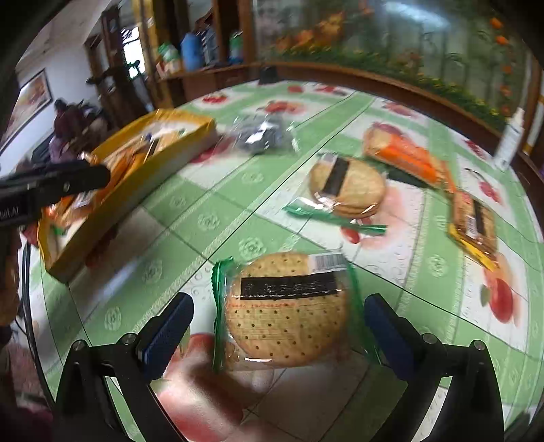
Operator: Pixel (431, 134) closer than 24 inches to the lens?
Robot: Yes
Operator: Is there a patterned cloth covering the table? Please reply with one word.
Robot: Yes
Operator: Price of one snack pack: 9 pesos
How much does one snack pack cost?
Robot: 9 pesos
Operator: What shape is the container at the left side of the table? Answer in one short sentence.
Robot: It is a rectangular, open-topped box or tray.
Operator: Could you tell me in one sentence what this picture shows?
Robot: A gripper's dark fingers reach toward a wrapped brown snack on a checked tablecloth, with more packaged snacks and an open container of packets farther back.
